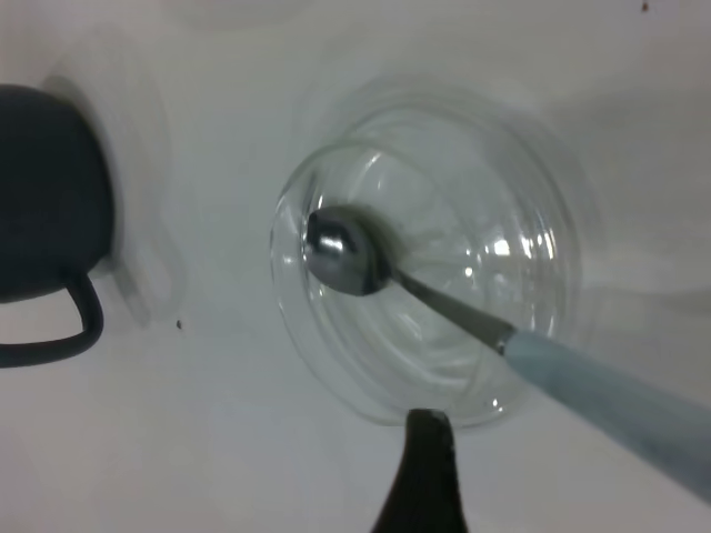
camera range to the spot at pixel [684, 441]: 150 millimetres
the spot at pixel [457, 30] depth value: 165 millimetres
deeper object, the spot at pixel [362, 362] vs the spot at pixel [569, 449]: the spot at pixel [362, 362]
